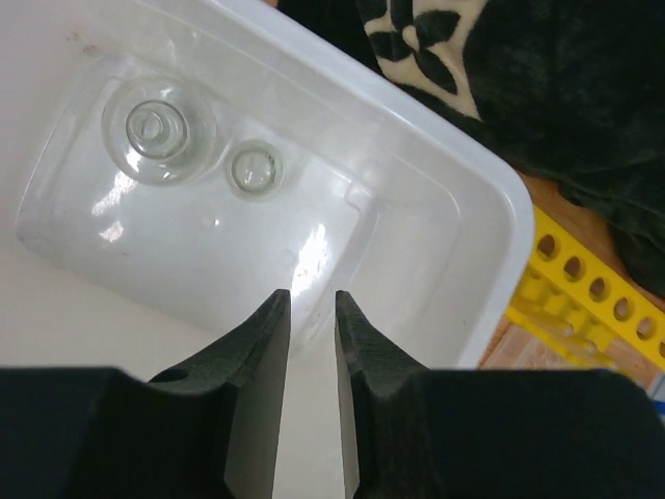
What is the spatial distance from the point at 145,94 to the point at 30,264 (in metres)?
0.171

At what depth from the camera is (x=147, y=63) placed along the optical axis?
1.065 ft

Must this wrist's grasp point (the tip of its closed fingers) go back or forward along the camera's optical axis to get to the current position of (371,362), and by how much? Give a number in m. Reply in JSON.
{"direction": "back", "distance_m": 0.066}

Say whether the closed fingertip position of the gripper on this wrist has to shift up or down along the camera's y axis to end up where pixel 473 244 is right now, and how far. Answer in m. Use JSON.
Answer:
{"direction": "up", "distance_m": 0.021}

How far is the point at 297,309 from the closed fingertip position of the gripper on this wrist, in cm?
23.7

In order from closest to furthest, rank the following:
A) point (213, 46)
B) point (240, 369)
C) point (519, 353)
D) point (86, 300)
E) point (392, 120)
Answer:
point (240, 369), point (392, 120), point (213, 46), point (86, 300), point (519, 353)

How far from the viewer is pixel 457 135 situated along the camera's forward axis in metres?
0.197

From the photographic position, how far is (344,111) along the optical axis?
0.216 metres

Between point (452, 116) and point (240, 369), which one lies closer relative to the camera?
point (240, 369)

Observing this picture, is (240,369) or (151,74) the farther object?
(151,74)

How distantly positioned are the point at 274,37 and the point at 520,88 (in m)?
0.163

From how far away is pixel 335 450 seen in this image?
1.353ft

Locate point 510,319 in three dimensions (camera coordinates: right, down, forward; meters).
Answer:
(0.188, 0.076, 0.419)

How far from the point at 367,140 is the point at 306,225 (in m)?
0.142

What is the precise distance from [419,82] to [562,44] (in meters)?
0.127

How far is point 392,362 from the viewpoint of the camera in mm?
83

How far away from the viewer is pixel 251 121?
34.4cm

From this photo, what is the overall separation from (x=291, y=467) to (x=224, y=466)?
39.1 cm

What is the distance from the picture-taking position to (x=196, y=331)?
36.7cm

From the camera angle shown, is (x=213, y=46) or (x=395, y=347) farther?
(x=213, y=46)

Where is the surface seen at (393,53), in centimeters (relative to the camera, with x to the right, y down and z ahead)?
(5.1, -15.6, 32.4)

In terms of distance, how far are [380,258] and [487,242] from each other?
0.506ft

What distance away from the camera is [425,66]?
0.309 meters

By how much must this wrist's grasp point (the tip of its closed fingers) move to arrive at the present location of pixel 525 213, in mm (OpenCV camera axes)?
(108, -37, 60)

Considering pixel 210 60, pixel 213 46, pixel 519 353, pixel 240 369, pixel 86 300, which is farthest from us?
pixel 519 353

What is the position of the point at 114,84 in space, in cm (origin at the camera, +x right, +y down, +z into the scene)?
(-17.4, -13.1, 32.4)

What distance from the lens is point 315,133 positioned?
0.949ft
